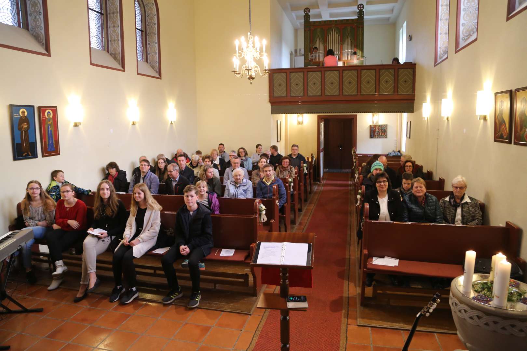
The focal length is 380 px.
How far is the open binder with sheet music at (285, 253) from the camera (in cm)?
239.8
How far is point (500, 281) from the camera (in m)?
2.324
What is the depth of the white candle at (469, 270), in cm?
250.6
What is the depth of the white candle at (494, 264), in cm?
251.0
